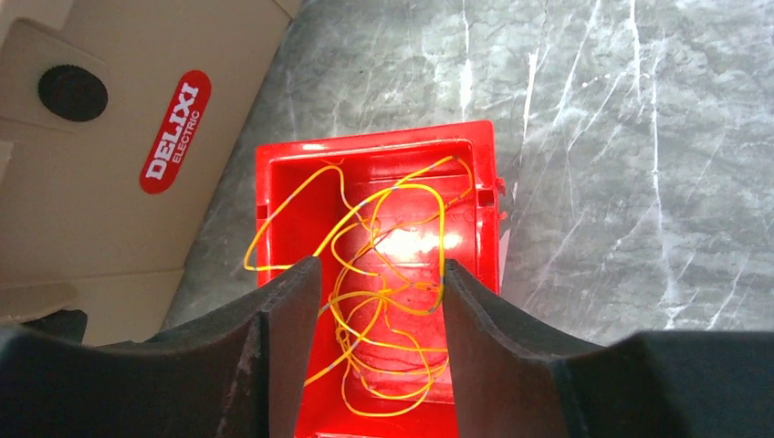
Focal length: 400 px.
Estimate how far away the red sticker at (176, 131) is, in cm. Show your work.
Physical size ~ 7.8 cm
Edge pixels: (151, 193), (201, 72)
Size in the image = sqrt((201 - 151)**2 + (193 - 72)**2) = 131 px
Distance = focal length * physical size / size in the image = 400 * 7.8 / 131 = 23.8 cm
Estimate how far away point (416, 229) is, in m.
0.26
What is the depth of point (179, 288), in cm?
30.9
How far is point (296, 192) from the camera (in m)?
0.21
